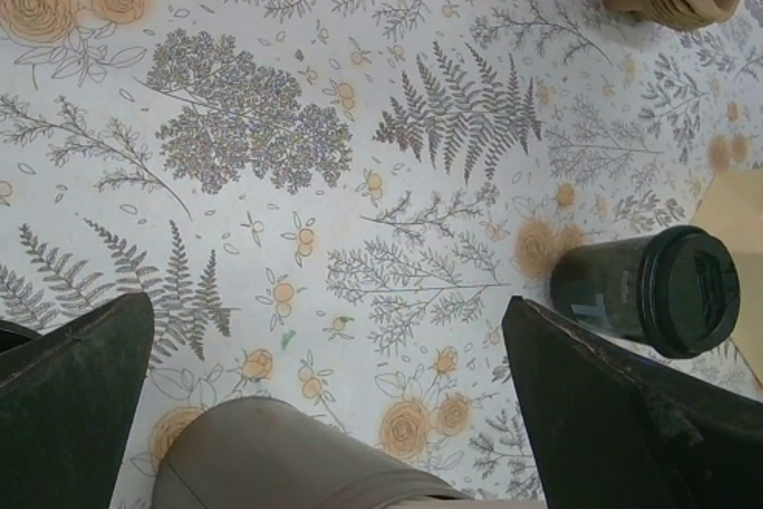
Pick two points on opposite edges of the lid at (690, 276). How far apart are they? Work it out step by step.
Physical size ~ 8.5 cm
Edges: (690, 226), (690, 356)
Apparent size = 356 - 226 = 130 px
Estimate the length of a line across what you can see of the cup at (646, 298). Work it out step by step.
Physical size ~ 7.6 cm
Edges: (634, 239), (658, 352)
Apparent size = sqrt((658 - 634)**2 + (352 - 239)**2) = 116 px
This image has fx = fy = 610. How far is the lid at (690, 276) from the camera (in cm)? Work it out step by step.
Distance = focal length * physical size / apparent size = 610 * 8.5 / 130 = 39.9 cm
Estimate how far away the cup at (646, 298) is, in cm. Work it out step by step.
Distance = focal length * physical size / apparent size = 610 * 7.6 / 116 = 40.0 cm
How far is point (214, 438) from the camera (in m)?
0.30
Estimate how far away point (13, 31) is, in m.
0.29
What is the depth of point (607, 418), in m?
0.10
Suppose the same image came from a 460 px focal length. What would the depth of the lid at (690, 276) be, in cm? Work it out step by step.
Distance = focal length * physical size / apparent size = 460 * 8.5 / 130 = 30.1 cm
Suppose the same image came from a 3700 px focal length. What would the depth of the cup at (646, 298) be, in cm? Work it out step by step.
Distance = focal length * physical size / apparent size = 3700 * 7.6 / 116 = 242.4 cm
